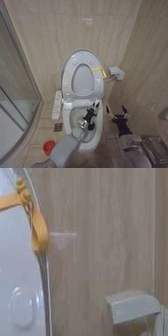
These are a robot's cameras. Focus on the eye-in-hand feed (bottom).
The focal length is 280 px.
> For this photo, is the surface at (36, 221) or the surface at (144, 281) closer to the camera?
The surface at (36, 221)
> How do the surface at (28, 332) and the surface at (95, 195) compare, which is closer to the camera?
The surface at (28, 332)
> depth from camera for the surface at (90, 210)
No need to be exact.
0.74 m
> Estimate the camera's range to the surface at (86, 296). No need to be exact.
0.71 m
